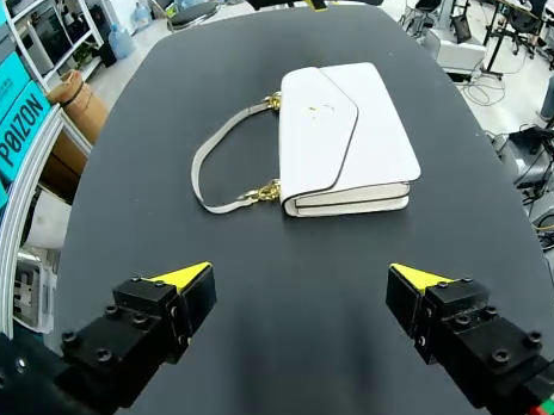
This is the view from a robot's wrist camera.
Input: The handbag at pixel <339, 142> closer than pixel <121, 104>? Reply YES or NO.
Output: YES
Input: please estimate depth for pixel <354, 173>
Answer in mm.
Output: 218 millimeters
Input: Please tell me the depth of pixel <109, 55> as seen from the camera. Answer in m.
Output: 2.380 meters
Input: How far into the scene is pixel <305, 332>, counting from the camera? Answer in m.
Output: 0.215 meters
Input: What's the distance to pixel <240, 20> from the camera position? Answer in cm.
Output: 54.9 centimeters
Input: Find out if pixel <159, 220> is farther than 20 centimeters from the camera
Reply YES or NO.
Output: YES
